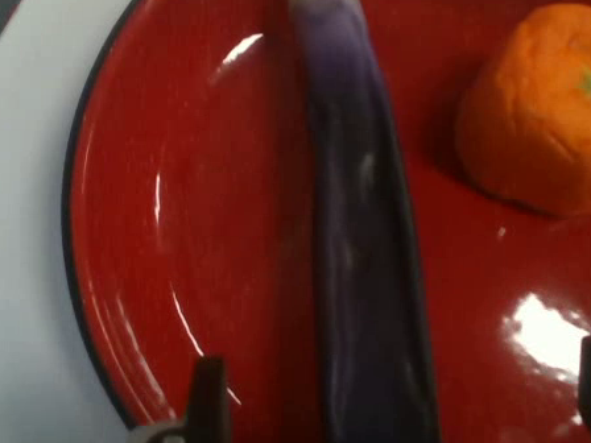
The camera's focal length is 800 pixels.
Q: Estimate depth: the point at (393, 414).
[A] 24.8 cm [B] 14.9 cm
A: A
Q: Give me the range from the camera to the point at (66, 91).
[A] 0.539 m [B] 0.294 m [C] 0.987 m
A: B
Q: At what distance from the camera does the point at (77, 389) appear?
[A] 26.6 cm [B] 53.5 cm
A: A
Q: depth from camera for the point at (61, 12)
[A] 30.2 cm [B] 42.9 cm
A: A
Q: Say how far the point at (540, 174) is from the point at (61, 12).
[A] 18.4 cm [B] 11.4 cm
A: A
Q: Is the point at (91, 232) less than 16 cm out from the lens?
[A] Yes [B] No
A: B
